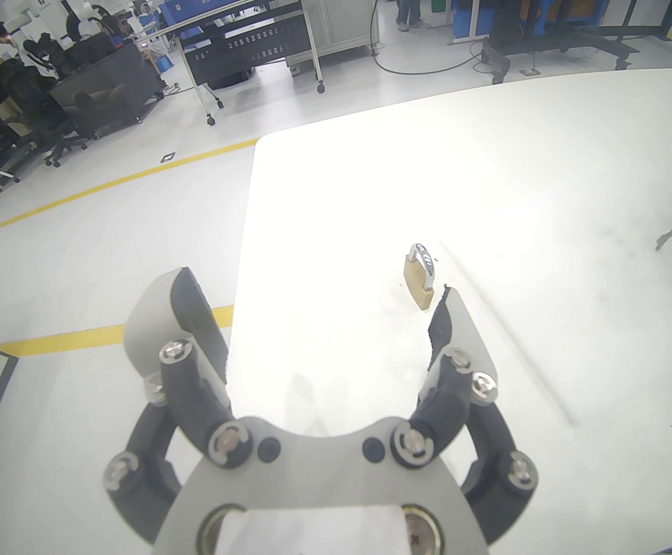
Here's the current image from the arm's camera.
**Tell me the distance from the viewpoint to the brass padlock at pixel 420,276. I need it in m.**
Around 0.212 m

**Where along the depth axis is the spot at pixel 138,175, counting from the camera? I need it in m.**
Around 2.010 m

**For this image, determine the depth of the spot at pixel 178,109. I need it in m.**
Around 2.773 m

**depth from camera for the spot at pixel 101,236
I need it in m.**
Around 1.622 m

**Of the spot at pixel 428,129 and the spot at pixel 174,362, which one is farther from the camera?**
The spot at pixel 428,129

